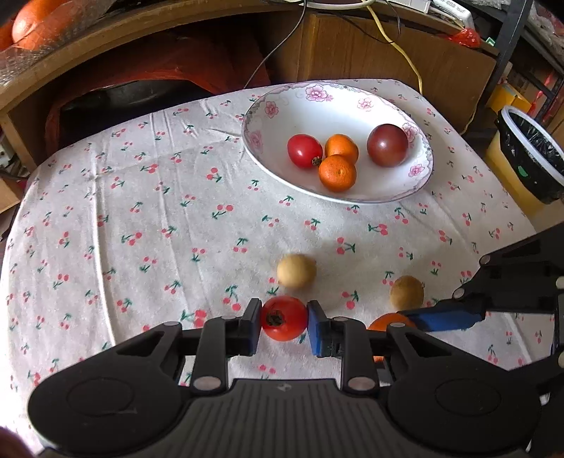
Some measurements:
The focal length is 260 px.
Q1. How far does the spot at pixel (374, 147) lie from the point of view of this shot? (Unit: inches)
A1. ~8.6 in

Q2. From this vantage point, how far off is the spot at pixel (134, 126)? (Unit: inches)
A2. ~9.8 in

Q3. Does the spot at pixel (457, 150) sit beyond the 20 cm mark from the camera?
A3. Yes

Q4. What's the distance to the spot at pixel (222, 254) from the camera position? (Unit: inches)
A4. ~7.5 in

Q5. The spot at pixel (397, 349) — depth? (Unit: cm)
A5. ~8.1 cm

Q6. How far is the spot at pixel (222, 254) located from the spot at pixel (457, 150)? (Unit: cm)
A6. ~31.1 cm

